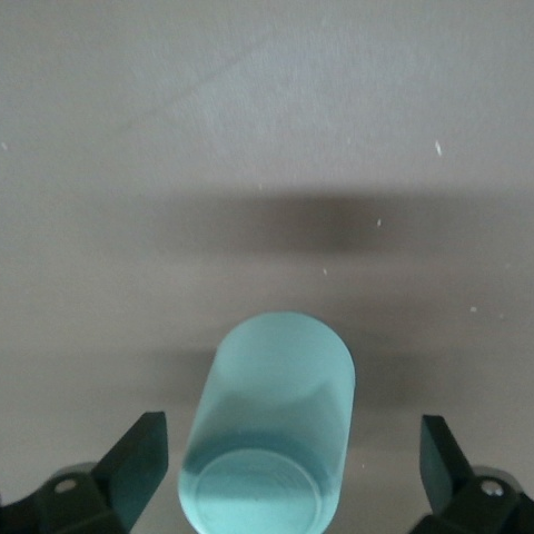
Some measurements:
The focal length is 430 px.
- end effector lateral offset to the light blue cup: 0.008m to the left
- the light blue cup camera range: 0.135m
